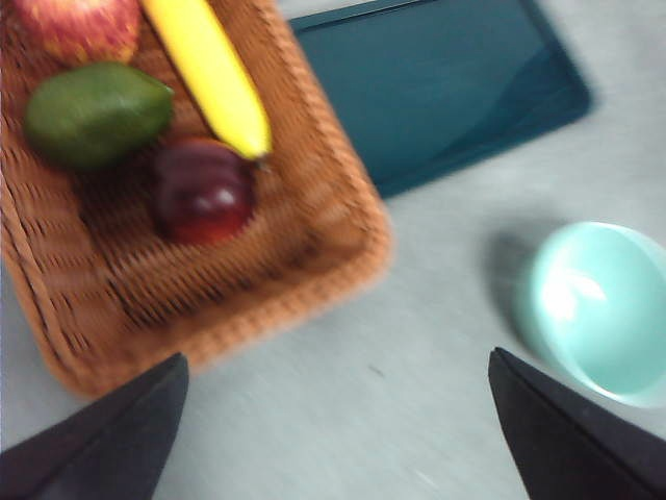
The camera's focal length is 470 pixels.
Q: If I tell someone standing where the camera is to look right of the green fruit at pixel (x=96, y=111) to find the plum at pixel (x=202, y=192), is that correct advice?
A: yes
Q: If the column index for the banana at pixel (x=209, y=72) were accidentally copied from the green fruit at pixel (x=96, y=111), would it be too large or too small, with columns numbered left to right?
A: too small
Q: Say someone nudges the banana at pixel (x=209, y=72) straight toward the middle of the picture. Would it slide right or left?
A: right
